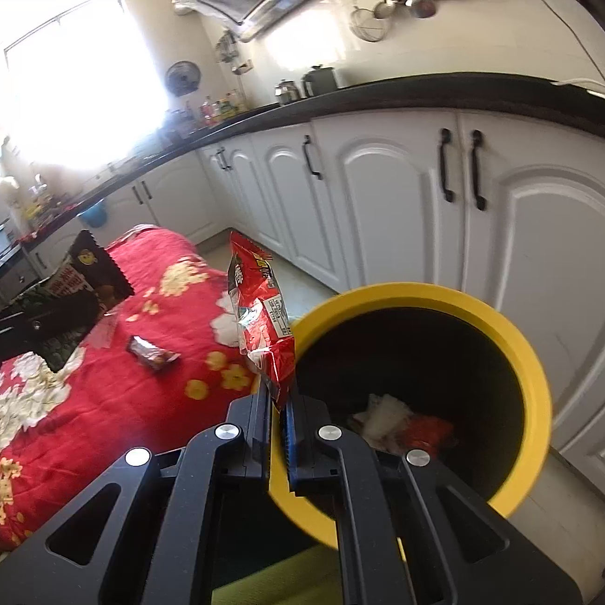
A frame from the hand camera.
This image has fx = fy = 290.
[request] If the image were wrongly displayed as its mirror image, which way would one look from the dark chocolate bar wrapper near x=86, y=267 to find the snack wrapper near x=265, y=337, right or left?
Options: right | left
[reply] left
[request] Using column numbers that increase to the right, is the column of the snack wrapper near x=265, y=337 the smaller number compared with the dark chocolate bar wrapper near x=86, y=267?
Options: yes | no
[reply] no
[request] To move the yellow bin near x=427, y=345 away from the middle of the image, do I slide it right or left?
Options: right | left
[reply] right
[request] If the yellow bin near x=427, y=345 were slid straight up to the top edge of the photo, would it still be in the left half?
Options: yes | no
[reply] no
